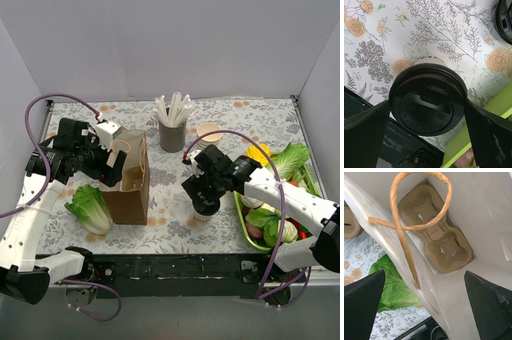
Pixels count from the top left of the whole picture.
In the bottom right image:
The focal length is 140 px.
hey which is further back, pixel 369,277 or the open paper bag seen at 484,224
The farther one is the open paper bag seen at 484,224.
How much farther into the scene does pixel 469,270 lie than pixel 491,270 (inches)?
Approximately 2.2 inches.
In the actual world, pixel 451,179 is how far from the open paper bag seen at 484,224 (inches)?
3.2 inches or so.
